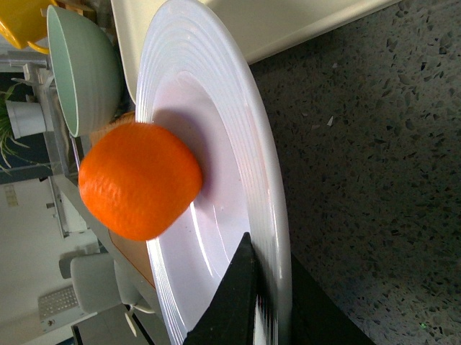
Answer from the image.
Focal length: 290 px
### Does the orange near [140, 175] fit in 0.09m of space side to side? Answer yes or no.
Yes.

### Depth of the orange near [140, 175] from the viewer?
Around 14.9cm.

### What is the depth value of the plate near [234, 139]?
Around 10.0cm.

